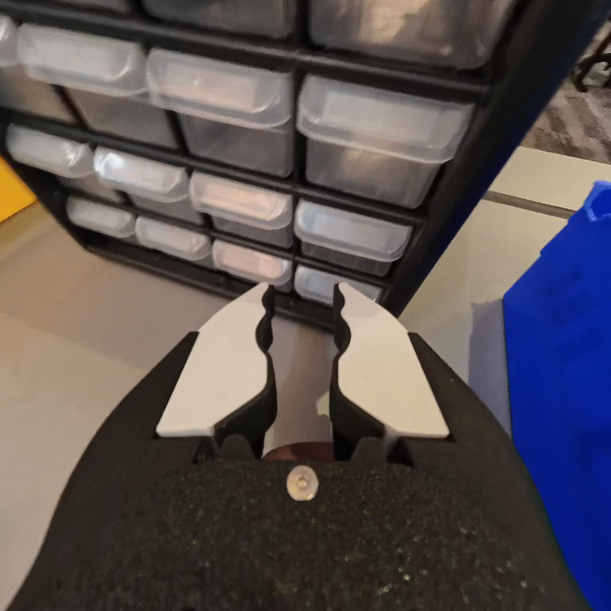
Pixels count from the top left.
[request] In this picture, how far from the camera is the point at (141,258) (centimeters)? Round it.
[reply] The z-distance from the camera to the point at (141,258) is 21 centimeters.
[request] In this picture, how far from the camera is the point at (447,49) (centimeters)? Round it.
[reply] The z-distance from the camera to the point at (447,49) is 7 centimeters.
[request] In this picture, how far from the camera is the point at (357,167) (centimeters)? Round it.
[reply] The z-distance from the camera to the point at (357,167) is 10 centimeters.
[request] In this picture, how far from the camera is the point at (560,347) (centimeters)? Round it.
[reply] The z-distance from the camera to the point at (560,347) is 15 centimeters.
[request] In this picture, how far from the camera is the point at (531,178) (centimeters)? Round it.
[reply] The z-distance from the camera to the point at (531,178) is 35 centimeters.
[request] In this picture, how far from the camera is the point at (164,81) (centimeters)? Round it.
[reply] The z-distance from the camera to the point at (164,81) is 9 centimeters.
